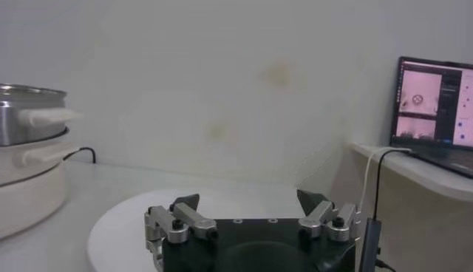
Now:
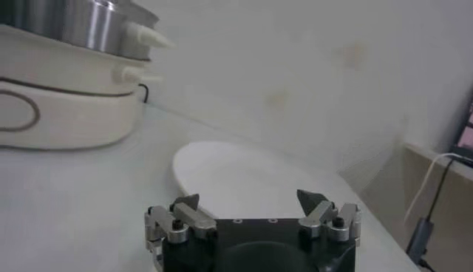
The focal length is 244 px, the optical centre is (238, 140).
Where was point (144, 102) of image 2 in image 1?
[93, 163]
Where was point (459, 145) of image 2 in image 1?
[397, 134]
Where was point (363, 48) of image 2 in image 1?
[284, 66]
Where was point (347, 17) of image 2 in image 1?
[261, 42]
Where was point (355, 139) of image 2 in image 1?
[302, 150]
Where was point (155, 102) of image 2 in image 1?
[103, 160]
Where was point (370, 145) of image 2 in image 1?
[318, 153]
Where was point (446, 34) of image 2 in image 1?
[354, 37]
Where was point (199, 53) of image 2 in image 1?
[134, 105]
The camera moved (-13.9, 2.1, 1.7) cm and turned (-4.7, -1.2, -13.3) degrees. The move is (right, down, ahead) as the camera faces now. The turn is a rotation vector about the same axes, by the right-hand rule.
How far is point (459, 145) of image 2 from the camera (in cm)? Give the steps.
Match in image 1: (397, 134)
Lens distortion: small
Without the rotation = (397, 134) rotated by (4.7, 1.2, 13.3) degrees = (404, 152)
Parallax in x = 404 - 459 = -55 px
Pixels from centre = 404 - 238 = 166 px
Depth = (focal length * move right - pixels from centre * move ahead) / parallax = (244 * (-13.9) - 166 * 1.7) / (-55) = (-3391.6 - 282.2) / (-55) = -3673.8 / (-55) = 66.8 cm
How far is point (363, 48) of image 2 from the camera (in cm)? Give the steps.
Match in image 1: (284, 66)
Lens distortion: small
Without the rotation = (284, 66) rotated by (4.7, 1.2, 13.3) degrees = (309, 57)
Parallax in x = 309 - 363 = -54 px
Pixels from centre = 309 - 238 = 71 px
Depth = (focal length * move right - pixels from centre * move ahead) / parallax = (244 * (-13.9) - 71 * 1.7) / (-54) = (-3391.6 - 120.7) / (-54) = -3512.3 / (-54) = 65.0 cm
